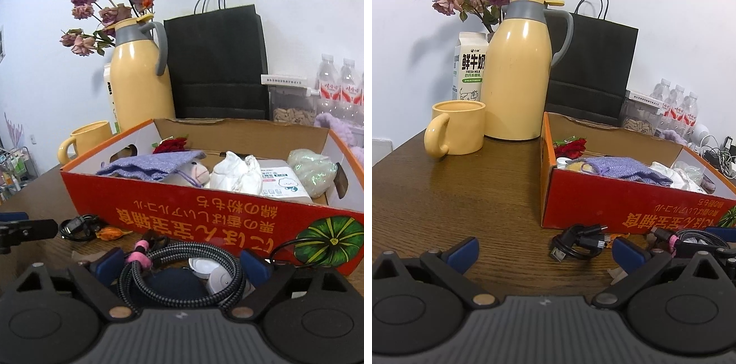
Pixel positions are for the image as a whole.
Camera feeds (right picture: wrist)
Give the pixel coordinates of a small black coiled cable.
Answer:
[578, 240]

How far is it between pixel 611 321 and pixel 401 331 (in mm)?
59

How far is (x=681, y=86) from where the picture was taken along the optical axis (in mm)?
556

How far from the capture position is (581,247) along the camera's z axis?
0.662 feet

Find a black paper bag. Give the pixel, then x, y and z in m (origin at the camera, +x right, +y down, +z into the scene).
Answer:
[589,69], at (0.094, -0.291, 0.482)

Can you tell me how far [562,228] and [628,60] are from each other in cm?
47.2

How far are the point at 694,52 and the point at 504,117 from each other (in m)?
0.69

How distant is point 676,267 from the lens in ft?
0.26

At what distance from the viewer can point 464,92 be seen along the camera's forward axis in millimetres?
440

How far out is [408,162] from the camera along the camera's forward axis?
0.912 ft

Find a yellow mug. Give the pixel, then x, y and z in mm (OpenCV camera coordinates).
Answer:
(458, 129), at (-150, -85, 299)

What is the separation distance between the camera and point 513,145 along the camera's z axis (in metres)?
0.40

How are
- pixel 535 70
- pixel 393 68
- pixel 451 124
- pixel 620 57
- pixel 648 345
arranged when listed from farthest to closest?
pixel 393 68 → pixel 620 57 → pixel 535 70 → pixel 451 124 → pixel 648 345

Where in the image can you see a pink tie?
(673, 242)

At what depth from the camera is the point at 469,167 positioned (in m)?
0.30

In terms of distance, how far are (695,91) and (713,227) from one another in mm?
612

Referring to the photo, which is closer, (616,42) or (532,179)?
(532,179)

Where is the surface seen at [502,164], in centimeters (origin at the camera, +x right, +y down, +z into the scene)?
(-8.0, -2.8, 32.3)

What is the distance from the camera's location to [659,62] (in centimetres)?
54.7

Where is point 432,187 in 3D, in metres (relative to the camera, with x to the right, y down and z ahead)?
(-0.158, 0.006, 0.240)

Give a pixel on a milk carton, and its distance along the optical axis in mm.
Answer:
(468, 67), 412 mm

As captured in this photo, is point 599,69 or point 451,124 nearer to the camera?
point 451,124

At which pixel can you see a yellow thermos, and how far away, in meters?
(516, 69), 0.343 meters
